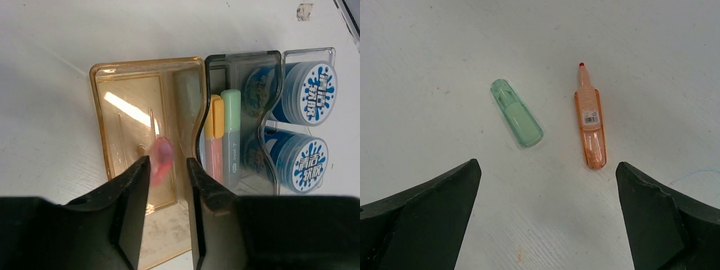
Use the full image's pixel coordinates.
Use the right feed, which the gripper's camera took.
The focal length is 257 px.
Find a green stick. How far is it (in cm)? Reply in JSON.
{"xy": [517, 114], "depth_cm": 27.4}
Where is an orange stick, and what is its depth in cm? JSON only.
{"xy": [589, 125], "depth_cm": 26.0}
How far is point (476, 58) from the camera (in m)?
0.307
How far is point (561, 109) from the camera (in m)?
0.281
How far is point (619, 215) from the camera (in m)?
0.251
